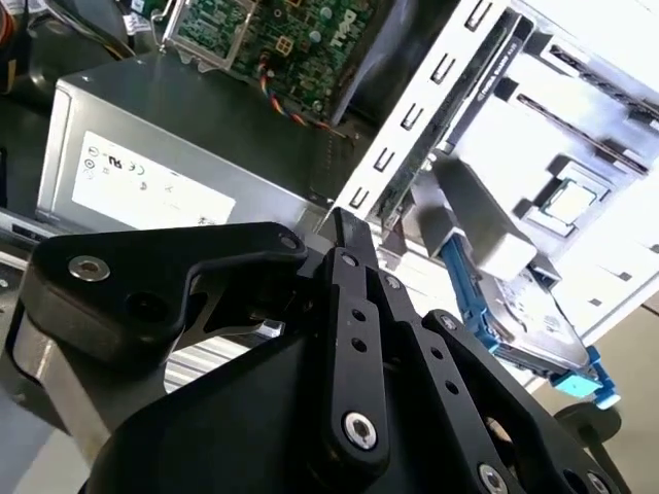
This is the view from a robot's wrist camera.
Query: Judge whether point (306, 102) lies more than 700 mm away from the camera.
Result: no
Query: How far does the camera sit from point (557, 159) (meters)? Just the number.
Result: 0.351
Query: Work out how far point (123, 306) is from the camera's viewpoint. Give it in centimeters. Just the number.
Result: 6.7
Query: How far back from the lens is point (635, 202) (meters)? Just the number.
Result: 0.377
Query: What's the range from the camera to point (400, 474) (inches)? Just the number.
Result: 2.6
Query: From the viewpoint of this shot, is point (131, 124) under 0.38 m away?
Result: yes
